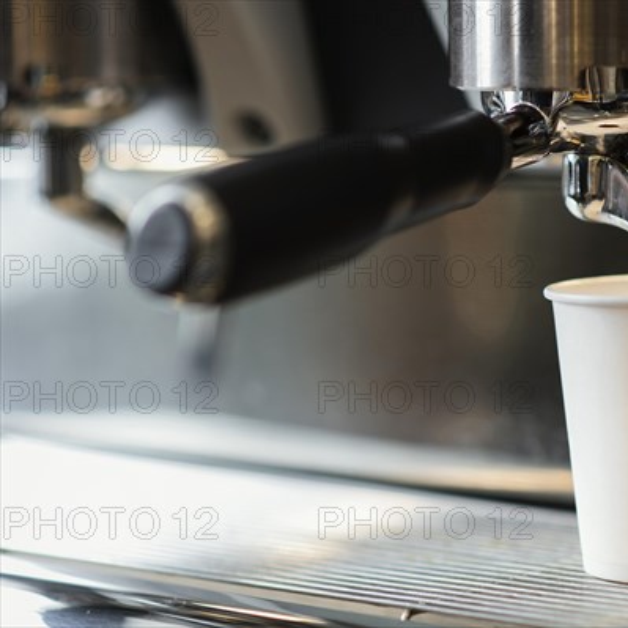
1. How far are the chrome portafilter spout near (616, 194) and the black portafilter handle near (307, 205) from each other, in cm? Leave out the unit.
19
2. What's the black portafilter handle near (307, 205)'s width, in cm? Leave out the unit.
3
